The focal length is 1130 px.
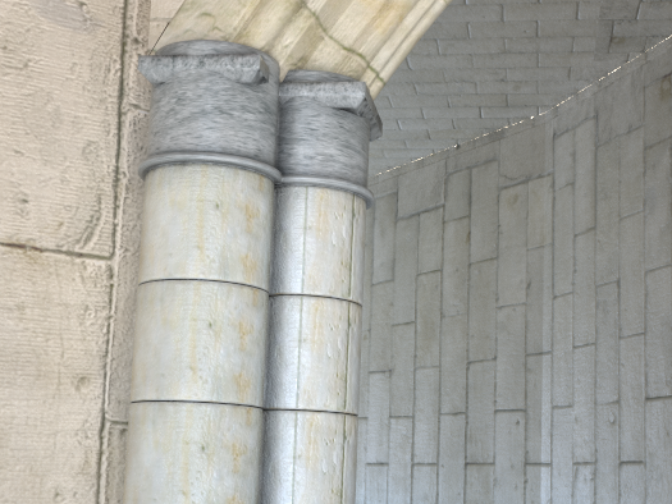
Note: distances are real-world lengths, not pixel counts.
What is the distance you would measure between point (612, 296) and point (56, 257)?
4.46 meters

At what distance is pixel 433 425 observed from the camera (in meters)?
7.79

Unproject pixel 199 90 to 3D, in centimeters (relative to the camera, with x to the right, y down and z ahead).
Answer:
(-27, -31, 225)

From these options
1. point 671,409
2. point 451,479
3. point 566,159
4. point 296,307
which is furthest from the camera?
point 451,479

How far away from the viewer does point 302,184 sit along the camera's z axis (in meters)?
2.34

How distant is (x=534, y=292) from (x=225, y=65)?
16.8ft

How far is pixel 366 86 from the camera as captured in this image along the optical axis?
238cm

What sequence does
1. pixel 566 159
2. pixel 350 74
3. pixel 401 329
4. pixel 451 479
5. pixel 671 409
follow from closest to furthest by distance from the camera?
pixel 350 74, pixel 671 409, pixel 566 159, pixel 451 479, pixel 401 329

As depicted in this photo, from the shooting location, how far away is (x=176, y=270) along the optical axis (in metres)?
2.18

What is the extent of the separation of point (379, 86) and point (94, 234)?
69 cm

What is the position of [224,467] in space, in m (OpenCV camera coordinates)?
(-0.21, 0.40, 2.12)

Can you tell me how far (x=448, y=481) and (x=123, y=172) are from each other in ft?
18.2

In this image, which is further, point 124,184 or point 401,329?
point 401,329

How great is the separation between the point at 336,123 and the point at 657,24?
3973 mm

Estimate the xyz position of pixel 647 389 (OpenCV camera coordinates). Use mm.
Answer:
(1628, 719, 5828)

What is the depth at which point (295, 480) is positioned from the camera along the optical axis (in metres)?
2.22

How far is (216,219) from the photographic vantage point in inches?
86.6

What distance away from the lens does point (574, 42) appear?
6159 mm

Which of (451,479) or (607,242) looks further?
(451,479)

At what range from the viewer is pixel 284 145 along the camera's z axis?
2371 millimetres

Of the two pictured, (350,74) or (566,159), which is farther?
(566,159)

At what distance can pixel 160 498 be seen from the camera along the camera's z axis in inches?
82.4

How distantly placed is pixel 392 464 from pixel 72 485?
19.8 ft
